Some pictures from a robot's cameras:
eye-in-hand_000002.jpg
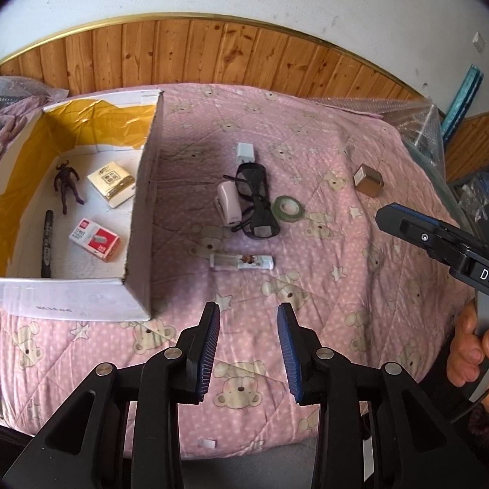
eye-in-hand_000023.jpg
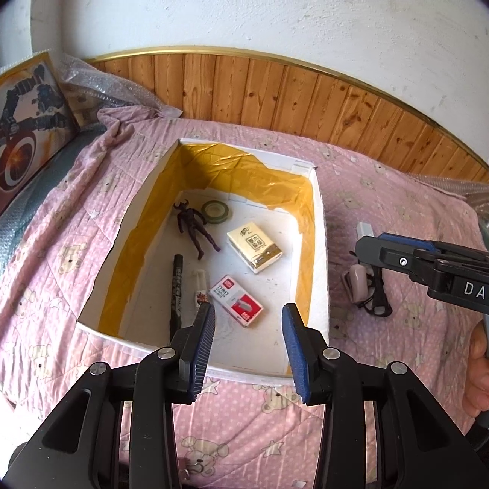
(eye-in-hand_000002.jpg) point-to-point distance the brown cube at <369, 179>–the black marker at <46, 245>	22.3 in
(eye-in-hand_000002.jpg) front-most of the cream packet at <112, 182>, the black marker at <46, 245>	The black marker
